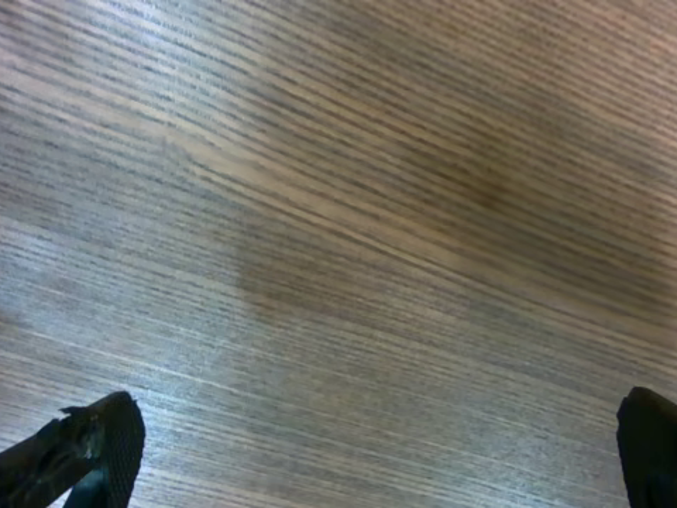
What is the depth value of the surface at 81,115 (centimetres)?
12.5 centimetres
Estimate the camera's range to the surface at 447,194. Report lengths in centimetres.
12.6 centimetres
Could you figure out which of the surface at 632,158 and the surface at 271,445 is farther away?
the surface at 271,445
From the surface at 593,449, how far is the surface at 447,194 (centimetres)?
9.9 centimetres
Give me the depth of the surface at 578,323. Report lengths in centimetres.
13.3 centimetres
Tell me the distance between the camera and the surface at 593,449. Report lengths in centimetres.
14.3 centimetres
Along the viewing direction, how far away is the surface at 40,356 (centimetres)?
14.2 centimetres
